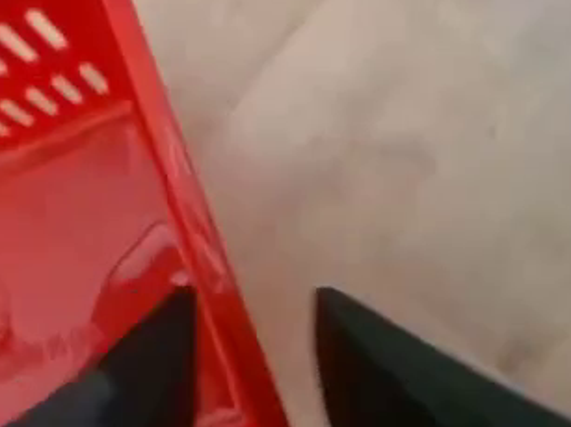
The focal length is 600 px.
(1) Give me the depth of pixel (x=157, y=297). Tell me briefly.
Solution: 14.8 centimetres from the camera.
(2) Give me the depth of pixel (x=393, y=301). Tell me briefly.
Solution: 14.8 centimetres from the camera.
(3) Give me the depth of pixel (x=56, y=338). Tell me briefly.
Solution: 14.8 centimetres from the camera.
(4) Give me the depth of pixel (x=244, y=273). Tell me briefly.
Solution: 15.0 centimetres from the camera.
(5) Give me the depth of pixel (x=555, y=221). Tell me briefly.
Solution: 14.8 centimetres from the camera.
(6) Give me the depth of pixel (x=0, y=271). Tell me briefly.
Solution: 15.0 centimetres from the camera.
